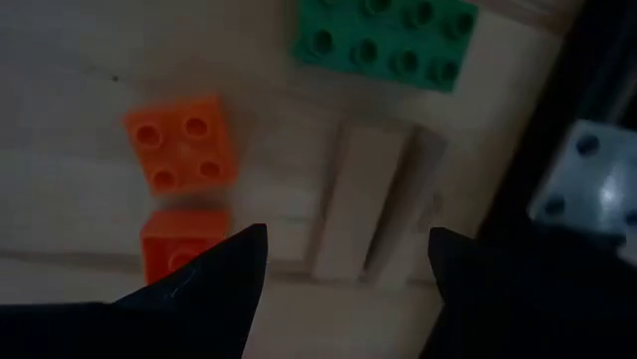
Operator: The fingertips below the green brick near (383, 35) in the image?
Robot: Yes.
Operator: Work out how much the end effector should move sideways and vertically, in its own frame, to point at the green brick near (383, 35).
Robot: 1.1 cm right, 6.4 cm up.
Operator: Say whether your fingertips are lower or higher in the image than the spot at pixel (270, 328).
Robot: Higher.
